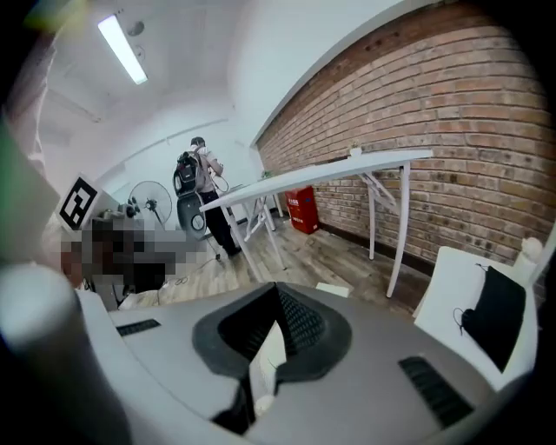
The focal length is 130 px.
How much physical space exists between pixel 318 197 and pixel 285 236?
2.093 feet

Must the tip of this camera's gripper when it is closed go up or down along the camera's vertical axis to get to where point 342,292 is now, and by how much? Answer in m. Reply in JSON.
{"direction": "down", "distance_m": 0.173}

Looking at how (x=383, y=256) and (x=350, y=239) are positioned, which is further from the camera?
(x=350, y=239)

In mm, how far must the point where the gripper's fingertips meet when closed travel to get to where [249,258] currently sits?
582

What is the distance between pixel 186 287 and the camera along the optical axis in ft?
3.830

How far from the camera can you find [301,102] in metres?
0.955

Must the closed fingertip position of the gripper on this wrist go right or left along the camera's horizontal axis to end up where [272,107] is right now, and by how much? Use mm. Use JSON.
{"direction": "left", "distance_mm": 66}

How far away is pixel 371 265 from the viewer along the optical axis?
815mm

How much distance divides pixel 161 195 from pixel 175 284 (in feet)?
5.653

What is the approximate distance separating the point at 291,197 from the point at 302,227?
0.380m

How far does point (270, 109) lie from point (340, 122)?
0.848 meters

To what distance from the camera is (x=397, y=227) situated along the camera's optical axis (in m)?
0.694

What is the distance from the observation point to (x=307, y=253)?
1.204 m

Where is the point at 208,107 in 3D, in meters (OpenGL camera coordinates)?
(-1.398, 2.234, -1.922)

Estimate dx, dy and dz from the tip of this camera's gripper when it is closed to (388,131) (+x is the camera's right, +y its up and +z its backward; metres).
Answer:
(0.616, 0.542, -0.405)

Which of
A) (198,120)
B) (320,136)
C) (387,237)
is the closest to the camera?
(387,237)

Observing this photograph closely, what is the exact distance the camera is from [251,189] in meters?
0.382

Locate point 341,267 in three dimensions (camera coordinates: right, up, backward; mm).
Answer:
(481, -367, -912)

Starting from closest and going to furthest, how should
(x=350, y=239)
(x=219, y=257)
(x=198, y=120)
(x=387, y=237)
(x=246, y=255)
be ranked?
(x=246, y=255) → (x=387, y=237) → (x=350, y=239) → (x=219, y=257) → (x=198, y=120)

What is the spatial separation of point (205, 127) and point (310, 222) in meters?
2.607

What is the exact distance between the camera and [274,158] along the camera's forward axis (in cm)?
194.0

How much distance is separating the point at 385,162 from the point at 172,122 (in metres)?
3.219

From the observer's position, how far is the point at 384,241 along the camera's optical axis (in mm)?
820

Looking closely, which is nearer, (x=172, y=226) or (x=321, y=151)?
(x=321, y=151)

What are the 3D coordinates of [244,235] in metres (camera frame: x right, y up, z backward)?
(-0.566, -0.254, -2.077)

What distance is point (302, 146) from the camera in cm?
124.1
